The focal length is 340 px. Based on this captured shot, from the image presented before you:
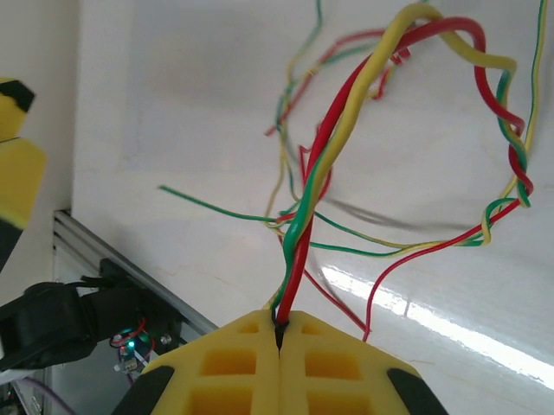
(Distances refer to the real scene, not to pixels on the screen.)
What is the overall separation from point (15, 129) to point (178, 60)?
19.9cm

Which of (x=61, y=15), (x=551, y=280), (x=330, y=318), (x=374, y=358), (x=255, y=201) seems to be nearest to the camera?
(x=374, y=358)

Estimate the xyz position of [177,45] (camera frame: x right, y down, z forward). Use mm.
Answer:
(-109, -182, 378)

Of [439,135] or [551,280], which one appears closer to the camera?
[551,280]

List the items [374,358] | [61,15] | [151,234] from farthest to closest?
[61,15] > [151,234] > [374,358]

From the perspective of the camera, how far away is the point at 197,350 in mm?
70

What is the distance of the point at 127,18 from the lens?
0.440 metres

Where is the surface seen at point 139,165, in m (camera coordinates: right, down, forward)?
(-0.178, -0.055, 0.446)

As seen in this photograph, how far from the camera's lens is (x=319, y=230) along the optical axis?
10.88 inches

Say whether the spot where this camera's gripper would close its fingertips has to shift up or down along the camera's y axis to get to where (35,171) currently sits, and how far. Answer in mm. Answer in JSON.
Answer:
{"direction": "up", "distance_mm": 51}

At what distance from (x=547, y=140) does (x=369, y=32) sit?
0.435 ft

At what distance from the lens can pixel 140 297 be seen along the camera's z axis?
1.472ft

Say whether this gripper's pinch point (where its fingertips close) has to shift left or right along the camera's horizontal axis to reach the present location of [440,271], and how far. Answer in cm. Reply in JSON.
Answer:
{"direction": "right", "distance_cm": 10.6}

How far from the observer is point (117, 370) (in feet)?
1.721

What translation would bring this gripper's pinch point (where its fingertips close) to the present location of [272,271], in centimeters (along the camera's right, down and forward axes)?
(-0.4, 2.5, 21.8)

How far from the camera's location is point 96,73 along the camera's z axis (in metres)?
0.504

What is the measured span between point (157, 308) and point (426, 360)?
321 millimetres

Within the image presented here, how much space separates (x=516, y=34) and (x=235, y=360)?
0.224 metres

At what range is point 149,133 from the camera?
16.77 inches

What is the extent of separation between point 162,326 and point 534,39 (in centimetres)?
44.2

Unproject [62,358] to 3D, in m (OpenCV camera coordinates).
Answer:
(-0.233, 0.166, 0.370)

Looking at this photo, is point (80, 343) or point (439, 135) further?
point (80, 343)

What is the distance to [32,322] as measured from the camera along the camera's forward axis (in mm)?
354

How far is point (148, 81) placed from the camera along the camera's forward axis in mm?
420

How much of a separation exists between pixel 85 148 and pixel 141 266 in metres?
0.234

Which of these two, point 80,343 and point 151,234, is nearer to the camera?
point 80,343

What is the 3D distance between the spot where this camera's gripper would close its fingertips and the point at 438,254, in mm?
164
